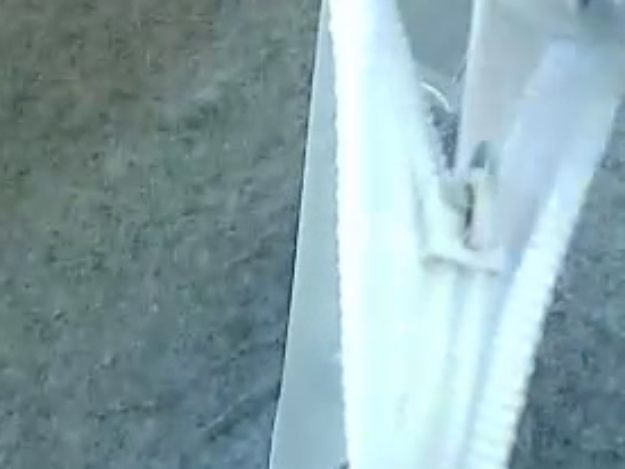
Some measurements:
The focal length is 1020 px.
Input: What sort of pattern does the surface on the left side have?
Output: Mottled and speckled
Input: distance from the point at (x=467, y=418) to the spot seen at (x=465, y=200) (cm)?
Output: approximately 2 cm
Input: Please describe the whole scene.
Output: A long, pale object with finely ridged edges runs down the right part of the photo, with a small bracket-like piece near its middle. It is in front of a mottled grey-green surface, and a thin, pale strip runs along its left side. The picture is blurry and the pale parts are very bright.
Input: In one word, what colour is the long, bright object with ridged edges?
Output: White
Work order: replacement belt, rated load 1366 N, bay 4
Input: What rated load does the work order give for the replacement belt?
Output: 1366 N
